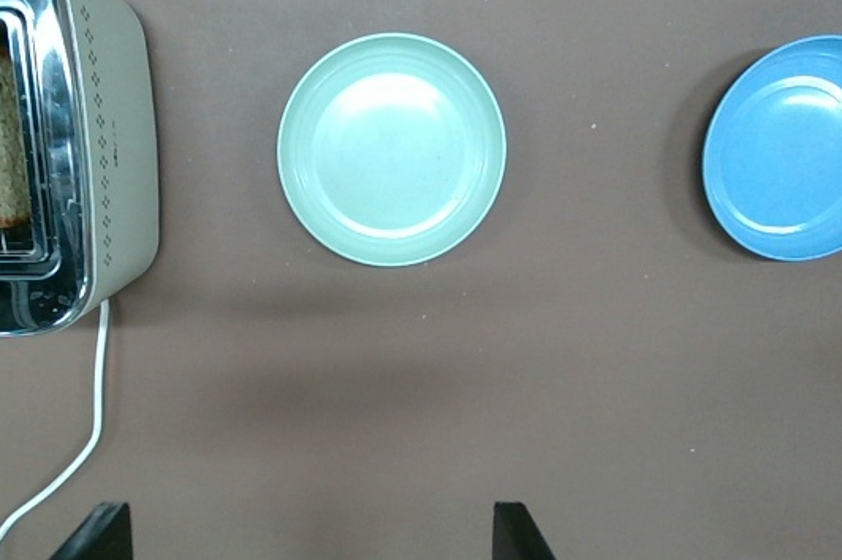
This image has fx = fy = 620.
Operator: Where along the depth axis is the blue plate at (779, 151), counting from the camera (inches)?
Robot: 22.1 inches.
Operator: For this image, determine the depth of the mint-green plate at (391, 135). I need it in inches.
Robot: 21.6 inches.
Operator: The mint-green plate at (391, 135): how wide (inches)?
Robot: 7.9 inches.
